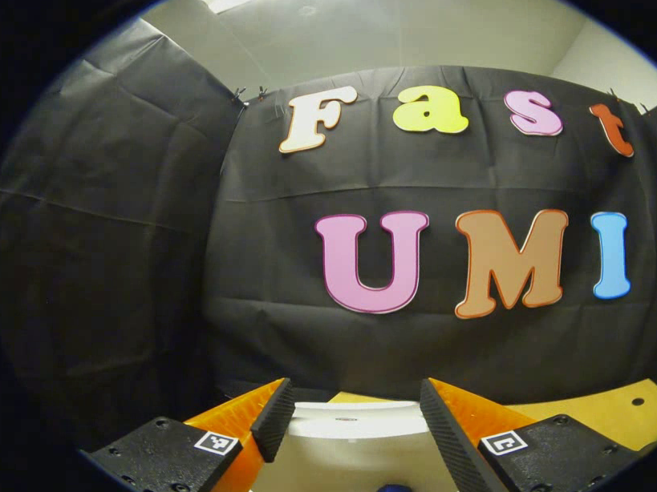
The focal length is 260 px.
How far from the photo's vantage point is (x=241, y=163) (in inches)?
33.50

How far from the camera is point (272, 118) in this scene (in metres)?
0.840

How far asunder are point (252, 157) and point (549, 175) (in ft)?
3.101

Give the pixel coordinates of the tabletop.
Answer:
(594, 418)

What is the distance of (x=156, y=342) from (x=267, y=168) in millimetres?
702

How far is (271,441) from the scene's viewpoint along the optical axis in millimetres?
85

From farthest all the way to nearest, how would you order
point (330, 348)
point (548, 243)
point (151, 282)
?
1. point (330, 348)
2. point (151, 282)
3. point (548, 243)

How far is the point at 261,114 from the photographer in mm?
861

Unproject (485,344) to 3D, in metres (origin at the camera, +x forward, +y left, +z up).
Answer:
(0.530, -0.411, -0.297)

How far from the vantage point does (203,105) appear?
2.153 feet

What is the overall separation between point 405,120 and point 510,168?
0.344 metres

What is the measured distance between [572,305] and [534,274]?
0.545ft

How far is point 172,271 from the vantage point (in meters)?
0.634

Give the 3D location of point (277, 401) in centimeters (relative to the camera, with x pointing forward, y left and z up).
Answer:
(11.3, 3.2, -9.5)

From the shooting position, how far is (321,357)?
0.705 meters

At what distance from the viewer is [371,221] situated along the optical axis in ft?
2.182

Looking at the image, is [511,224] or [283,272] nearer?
[511,224]

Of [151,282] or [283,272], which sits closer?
[151,282]
